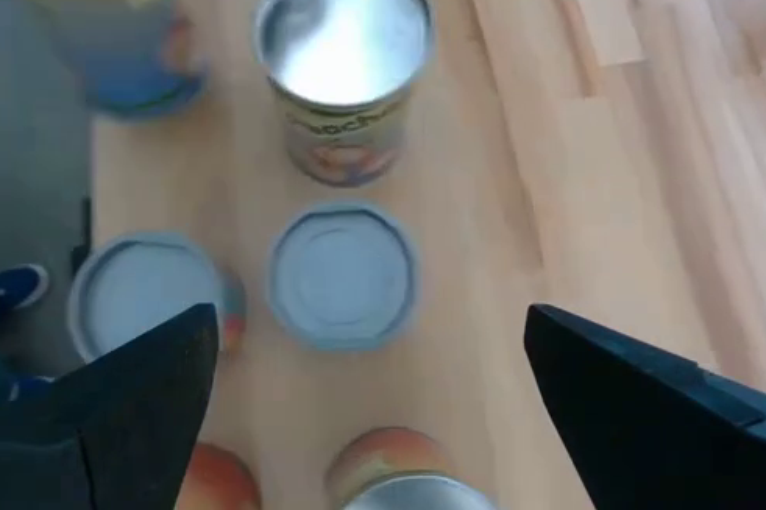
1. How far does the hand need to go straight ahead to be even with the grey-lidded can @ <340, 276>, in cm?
roughly 9.6 centimeters
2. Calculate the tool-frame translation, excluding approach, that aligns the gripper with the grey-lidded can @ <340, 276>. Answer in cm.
0.6 centimeters left; 3.5 centimeters down
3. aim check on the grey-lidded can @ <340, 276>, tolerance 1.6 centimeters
no
